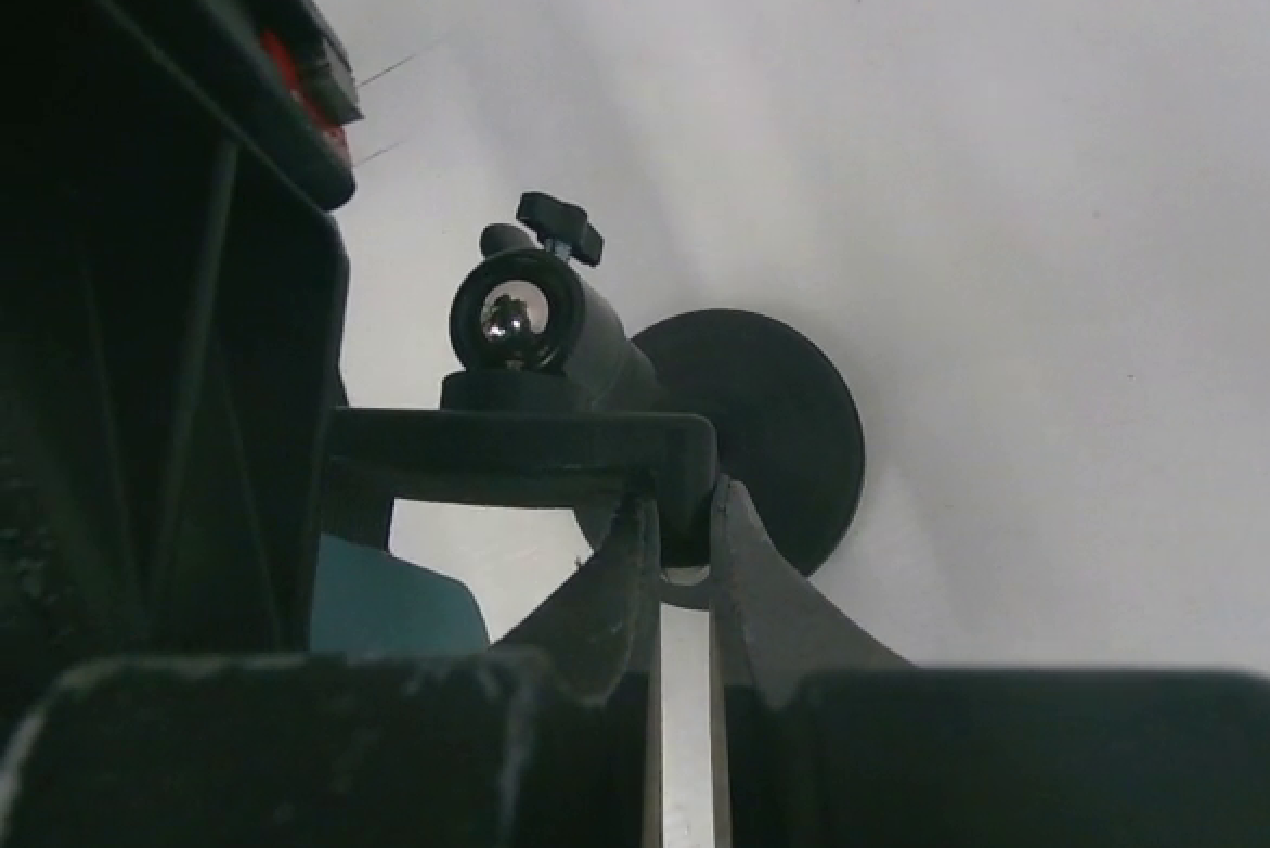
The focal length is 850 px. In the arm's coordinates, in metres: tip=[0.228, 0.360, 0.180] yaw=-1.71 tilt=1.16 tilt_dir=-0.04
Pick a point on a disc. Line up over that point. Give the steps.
Disc: pixel (770, 426)
Going straight down, the gripper lands at: (688, 503)
Gap right in the image ≈ -0.007 m (measured parallel to the ground, though from here the point appears right of the landing spot)
Gap up in the image ≈ 0.052 m
Image right, in the arm's axes = (cos(yaw), sin(yaw)) = (cos(-1.71), sin(-1.71)) = (-0.139, -0.990)
Image up, in the arm's axes = (-sin(yaw), cos(yaw)) = (0.990, -0.139)
Move = gap right × image right + gap up × image up = -0.007 × (-0.139, -0.990) + 0.052 × (0.990, -0.139) = (0.052, 0.000) m
Target = tip + move = (0.228, 0.360) + (0.052, 0.000) = (0.280, 0.360) m
Length of the move = √(0.052² + 0.000²) = 0.052 m
Lined up already (within 0.02 m)? 0.052 ≥ 0.02, so no
